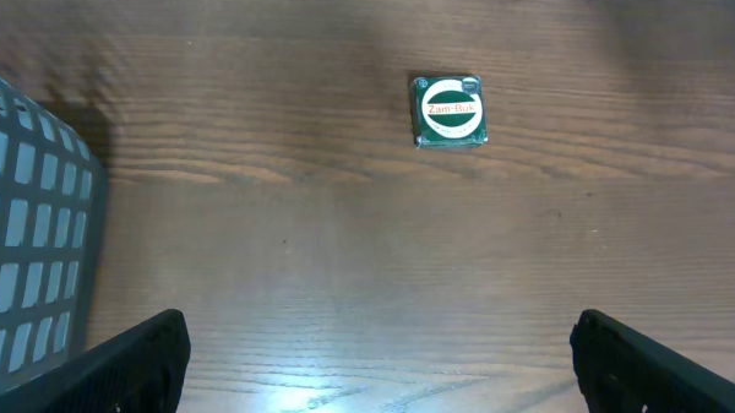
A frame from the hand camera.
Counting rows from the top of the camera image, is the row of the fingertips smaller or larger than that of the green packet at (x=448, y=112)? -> Larger.
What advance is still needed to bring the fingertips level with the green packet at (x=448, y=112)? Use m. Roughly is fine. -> Around 0.29 metres.
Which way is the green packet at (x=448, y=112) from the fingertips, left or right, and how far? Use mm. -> Right by 66 millimetres.
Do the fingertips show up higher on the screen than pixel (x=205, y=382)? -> Yes.
